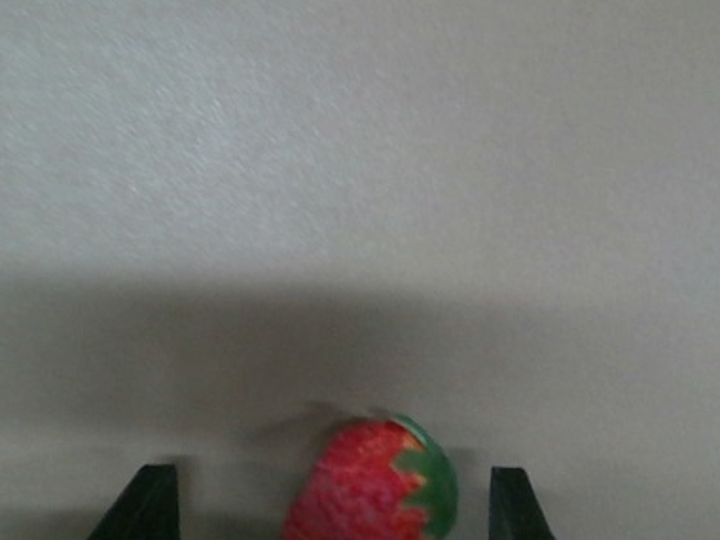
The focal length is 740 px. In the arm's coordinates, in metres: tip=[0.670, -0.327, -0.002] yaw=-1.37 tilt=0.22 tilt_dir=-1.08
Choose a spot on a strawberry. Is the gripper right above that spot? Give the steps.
Strawberry: pixel (376, 508)
Where the gripper would land: (333, 499)
Error right in the picture ~ 0.007 m
Error up in the picture ~ 0.003 m
Picture right, in the arm's axes = (cos(yaw), sin(yaw)) = (cos(-1.37), sin(-1.37)) = (0.199, -0.980)
Picture up, in the arm's axes = (-sin(yaw), cos(yaw)) = (0.980, 0.199)
Move = error right * picture right + error up * picture up = 0.007 * (0.199, -0.980) + 0.003 * (0.980, 0.199) = (0.004, -0.006) m
Goal = tip + move = (0.670, -0.327) + (0.004, -0.006) = (0.674, -0.333) m
Length of the move = sqrt(0.004**2 + (-0.006)**2) = 0.007 m
Lined up (within 0.02 m)? 0.007 < 0.02, so yes
